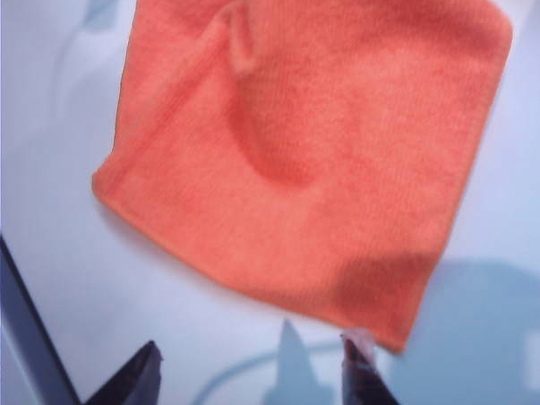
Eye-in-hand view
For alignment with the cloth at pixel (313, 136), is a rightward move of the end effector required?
yes
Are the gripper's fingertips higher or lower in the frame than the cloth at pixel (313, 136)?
The gripper's fingertips are lower in the frame.
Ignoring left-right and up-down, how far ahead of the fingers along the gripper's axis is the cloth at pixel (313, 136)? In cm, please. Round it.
The cloth at pixel (313, 136): 10 cm.
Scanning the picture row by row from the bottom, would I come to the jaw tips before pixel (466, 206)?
Yes.
